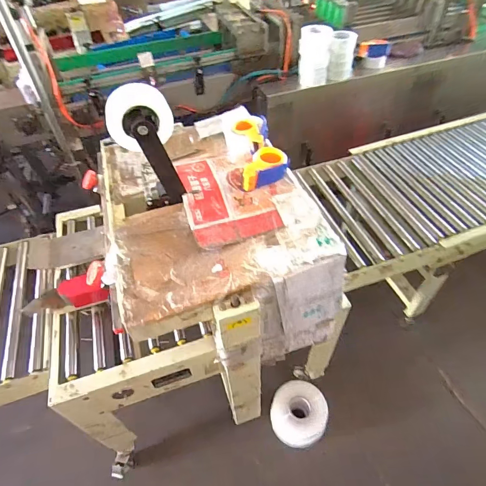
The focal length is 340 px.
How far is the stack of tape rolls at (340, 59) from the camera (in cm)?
151.2
